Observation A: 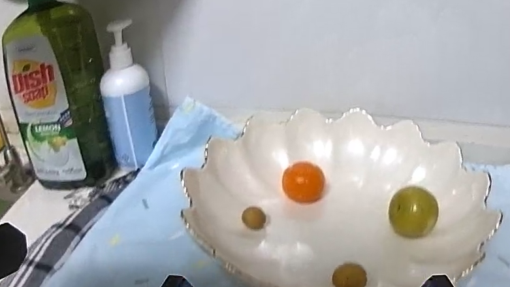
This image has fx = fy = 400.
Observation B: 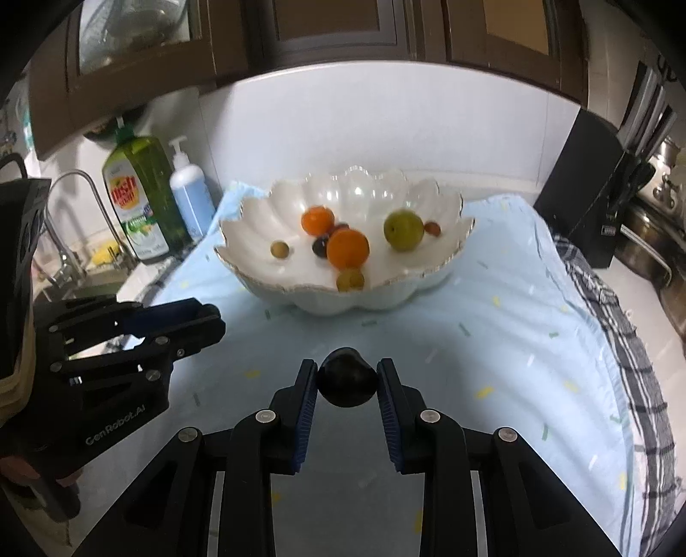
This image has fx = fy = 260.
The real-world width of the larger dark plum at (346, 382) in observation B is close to 3 cm.
